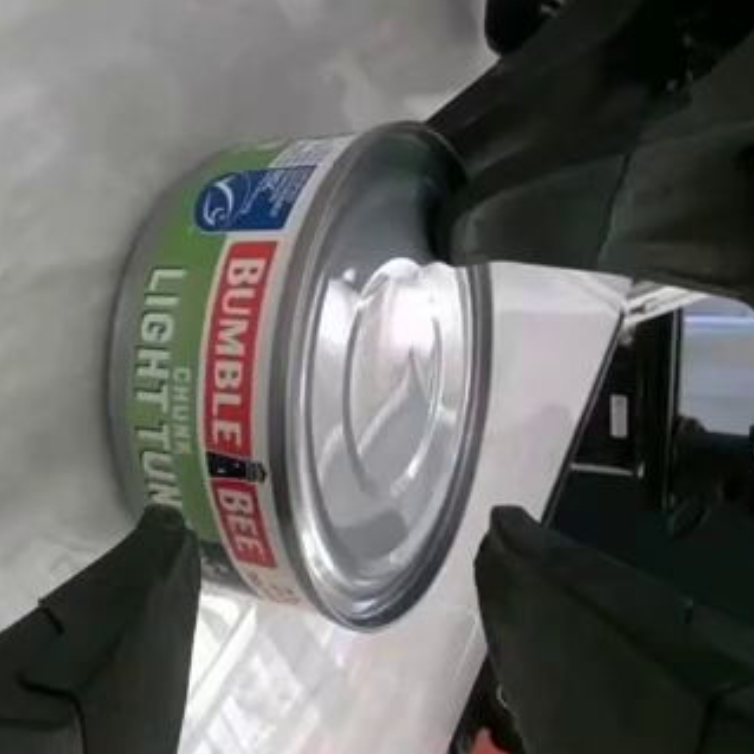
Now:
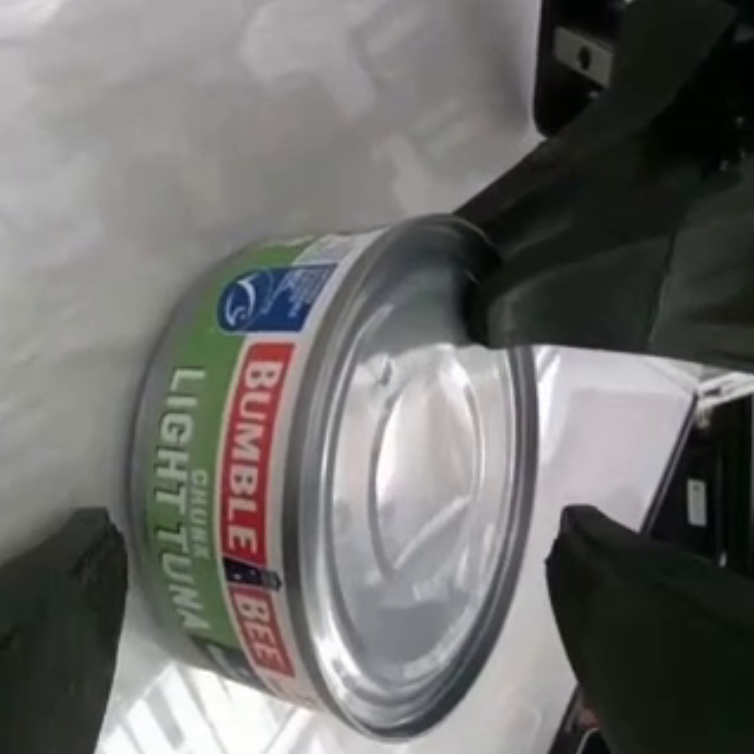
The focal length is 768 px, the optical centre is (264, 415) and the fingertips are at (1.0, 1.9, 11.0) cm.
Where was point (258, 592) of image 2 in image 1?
[242, 484]
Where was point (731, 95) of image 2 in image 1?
[678, 14]
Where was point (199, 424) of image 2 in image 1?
[180, 322]
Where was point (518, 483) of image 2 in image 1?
[475, 381]
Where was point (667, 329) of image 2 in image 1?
[617, 247]
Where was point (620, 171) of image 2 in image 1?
[574, 89]
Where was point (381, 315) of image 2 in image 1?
[353, 223]
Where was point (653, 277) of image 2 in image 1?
[607, 195]
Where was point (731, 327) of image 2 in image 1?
[675, 245]
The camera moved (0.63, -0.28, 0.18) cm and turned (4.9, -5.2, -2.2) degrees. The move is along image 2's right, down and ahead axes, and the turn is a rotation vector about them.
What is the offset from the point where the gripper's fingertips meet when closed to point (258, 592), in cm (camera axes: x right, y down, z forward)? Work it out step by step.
Match in image 1: (242, 484)
Lens distortion: small
Corrected for the turn = (242, 484) rotated by (-4.9, 5.2, 2.2) degrees = (308, 551)
Shift in x = 308 - 258 = 50 px
Pixels from centre = 308 - 264 = 44 px
Depth = (focal length · move right - pixels from centre · move ahead) / shift = (768 · 0.63 - 44 · 0.18) / 50 = (483.84 - 7.92) / 50 = 475.92 / 50 = 9.5 cm
Right of the camera = (x - centre x) · depth / focal length = (258 - 264) · 9.5 / 768 = -0.1 cm
Down from the camera = (y - centre y) · depth / focal length = (592 - 415) · 9.5 / 768 = 2.2 cm
From the fingertips = (right, down, depth) - fingertips = (-0.1, 2.2, 9.5) - (1.0, 1.9, 11.0) = (-1.1, 0.3, -1.5) cm
Between the fingers? yes
